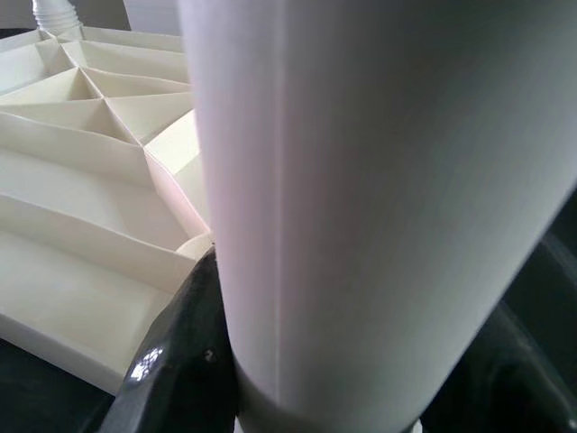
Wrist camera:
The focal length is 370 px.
the leg at (378, 207) range from camera: 50 millimetres.
the spot at (444, 209) depth estimate: 50 millimetres.
sensor-to-spot at (56, 19) distance: 383 millimetres.
the spot at (226, 63) distance from the leg at (378, 207): 28 millimetres.
